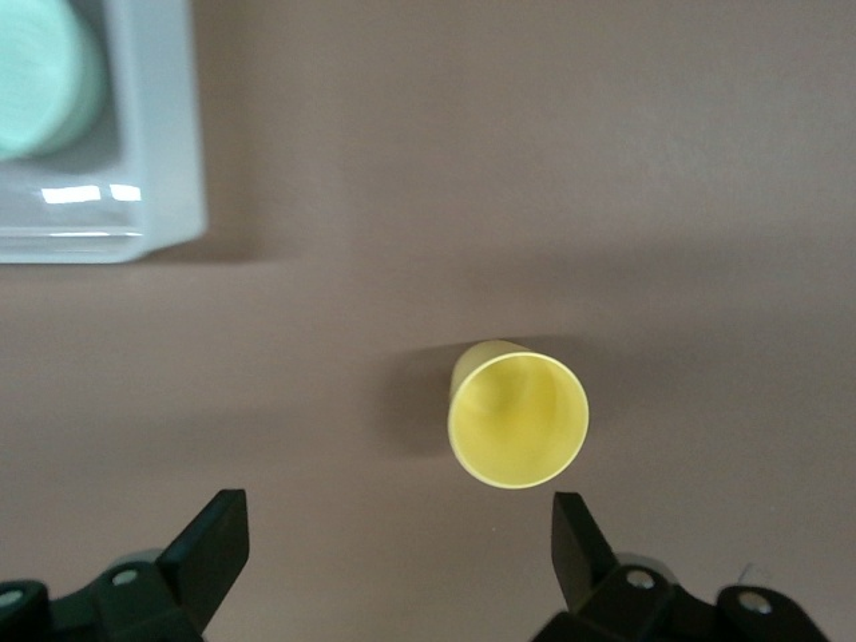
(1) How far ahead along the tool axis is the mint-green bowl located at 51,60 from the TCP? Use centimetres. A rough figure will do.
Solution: Approximately 15cm.
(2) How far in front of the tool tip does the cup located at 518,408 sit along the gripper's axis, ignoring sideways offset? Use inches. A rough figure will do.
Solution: Approximately 8in.
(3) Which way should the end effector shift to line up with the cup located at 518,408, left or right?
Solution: Right.
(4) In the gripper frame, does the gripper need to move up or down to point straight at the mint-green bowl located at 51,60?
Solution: Up.
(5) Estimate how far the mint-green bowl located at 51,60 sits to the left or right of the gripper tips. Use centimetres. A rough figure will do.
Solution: 21cm to the left.
